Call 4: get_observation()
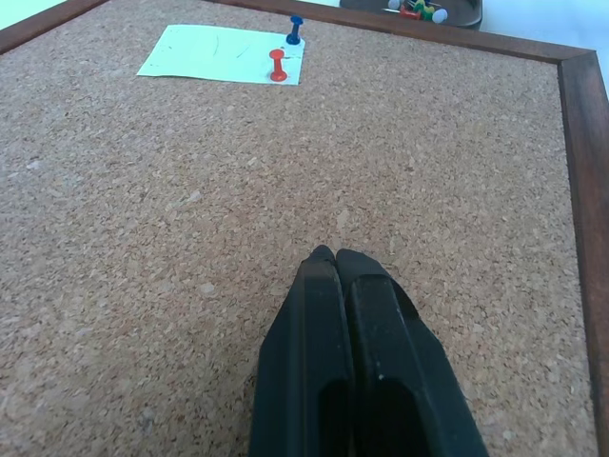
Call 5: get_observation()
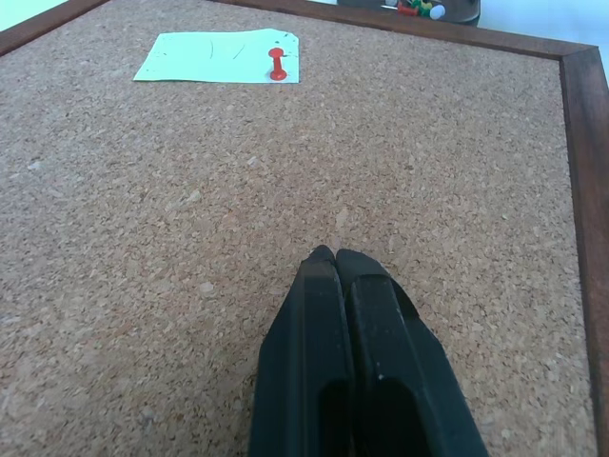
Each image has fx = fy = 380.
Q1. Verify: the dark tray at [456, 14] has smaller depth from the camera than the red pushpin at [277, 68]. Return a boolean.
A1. false

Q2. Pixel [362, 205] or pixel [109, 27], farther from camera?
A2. pixel [109, 27]

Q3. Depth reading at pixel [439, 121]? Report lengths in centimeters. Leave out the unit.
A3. 15.4

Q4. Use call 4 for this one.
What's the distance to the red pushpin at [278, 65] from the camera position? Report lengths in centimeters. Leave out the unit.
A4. 16.9

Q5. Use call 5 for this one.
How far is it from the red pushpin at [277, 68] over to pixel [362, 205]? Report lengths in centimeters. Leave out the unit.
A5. 8.9

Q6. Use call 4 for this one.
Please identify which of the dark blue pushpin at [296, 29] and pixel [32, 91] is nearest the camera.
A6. pixel [32, 91]

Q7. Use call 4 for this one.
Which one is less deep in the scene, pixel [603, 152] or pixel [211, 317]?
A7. pixel [211, 317]

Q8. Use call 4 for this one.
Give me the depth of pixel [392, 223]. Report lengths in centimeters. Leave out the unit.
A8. 11.9

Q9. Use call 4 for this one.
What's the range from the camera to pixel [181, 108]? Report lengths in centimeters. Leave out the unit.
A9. 15.6

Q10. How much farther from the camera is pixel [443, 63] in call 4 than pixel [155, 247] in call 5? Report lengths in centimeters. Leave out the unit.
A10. 7.6

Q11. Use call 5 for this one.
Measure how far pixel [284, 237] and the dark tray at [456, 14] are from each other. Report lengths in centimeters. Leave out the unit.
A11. 19.2

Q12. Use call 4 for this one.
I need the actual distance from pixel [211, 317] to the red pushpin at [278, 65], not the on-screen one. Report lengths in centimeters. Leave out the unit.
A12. 12.2

